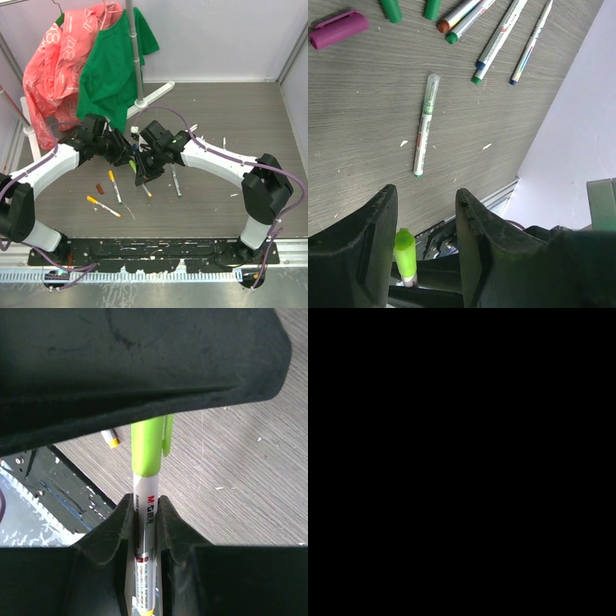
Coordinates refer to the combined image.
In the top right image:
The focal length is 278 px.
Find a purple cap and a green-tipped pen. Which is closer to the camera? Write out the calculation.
Purple cap: at (339, 29), depth ≈ 18.2 cm
Green-tipped pen: at (424, 122), depth ≈ 31.0 cm
Depths: 18.2 < 31.0
Closer to the camera: purple cap
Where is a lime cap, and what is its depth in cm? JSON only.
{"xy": [404, 247], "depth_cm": 14.1}
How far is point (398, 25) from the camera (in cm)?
22.7
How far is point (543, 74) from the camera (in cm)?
53.3
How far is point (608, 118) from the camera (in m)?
0.635
